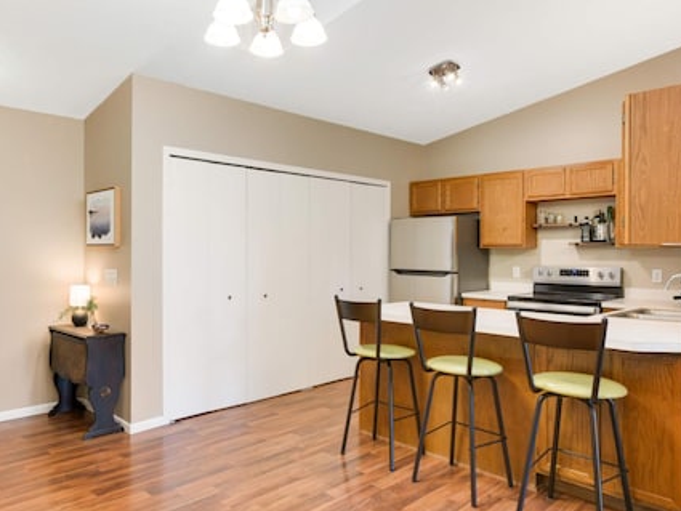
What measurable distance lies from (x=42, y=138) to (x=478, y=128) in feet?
13.7

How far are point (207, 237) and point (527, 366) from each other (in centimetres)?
252

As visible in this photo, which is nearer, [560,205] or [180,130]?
[180,130]

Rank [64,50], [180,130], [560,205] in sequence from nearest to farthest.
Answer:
[64,50], [180,130], [560,205]

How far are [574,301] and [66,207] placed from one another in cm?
428

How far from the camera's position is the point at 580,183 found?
5028 mm

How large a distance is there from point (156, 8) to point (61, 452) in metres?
2.80

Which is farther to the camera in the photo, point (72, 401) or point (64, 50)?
point (72, 401)

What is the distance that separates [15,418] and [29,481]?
123 centimetres

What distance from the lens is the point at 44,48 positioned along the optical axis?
3214 mm

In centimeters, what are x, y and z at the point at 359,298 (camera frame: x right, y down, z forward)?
(18, 43, 544)

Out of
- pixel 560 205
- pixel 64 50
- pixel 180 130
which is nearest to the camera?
pixel 64 50

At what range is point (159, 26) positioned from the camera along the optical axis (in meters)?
3.20

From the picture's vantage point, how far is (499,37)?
13.1 ft

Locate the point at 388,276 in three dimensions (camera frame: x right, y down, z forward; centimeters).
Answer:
(49, 22, 581)

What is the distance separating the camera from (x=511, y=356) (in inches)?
121

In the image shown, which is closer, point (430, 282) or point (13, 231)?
point (13, 231)

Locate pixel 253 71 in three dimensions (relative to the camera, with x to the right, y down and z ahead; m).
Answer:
(-0.65, -1.37, 3.92)

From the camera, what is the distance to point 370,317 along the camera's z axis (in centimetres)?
327

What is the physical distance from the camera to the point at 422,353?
3090 millimetres

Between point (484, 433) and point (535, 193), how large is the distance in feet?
9.15

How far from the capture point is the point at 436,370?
9.72ft

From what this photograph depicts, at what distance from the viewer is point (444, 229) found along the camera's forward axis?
540 cm
